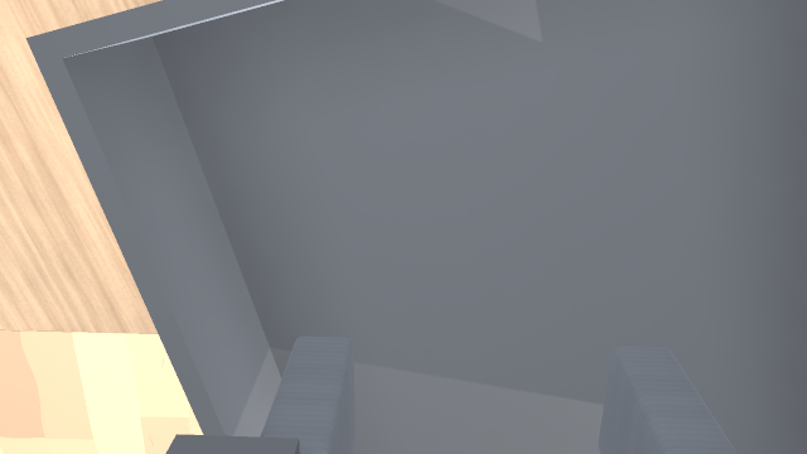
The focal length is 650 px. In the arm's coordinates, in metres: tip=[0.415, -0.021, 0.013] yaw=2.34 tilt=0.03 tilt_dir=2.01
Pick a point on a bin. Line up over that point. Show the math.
Bin: pixel (458, 204)
Spot straight below the gripper: (446, 189)
Error right in the picture: about 0.004 m
Error up in the picture: about -0.006 m
Picture right, in the arm's axes = (cos(yaw), sin(yaw)) = (cos(2.34), sin(2.34)) = (-0.696, 0.718)
Picture up, in the arm's axes = (-sin(yaw), cos(yaw)) = (-0.718, -0.696)
Move = error right * picture right + error up * picture up = 0.004 * (-0.696, 0.718) + (-0.006) * (-0.718, -0.696) = (0.002, 0.007) m
Goal = tip + move = (0.415, -0.021) + (0.002, 0.007) = (0.417, -0.014) m
Distance to move = sqrt(0.002^2 + 0.007^2) = 0.007 m
Lined up before the move (within 0.02 m)? 0.007 < 0.02, so yes
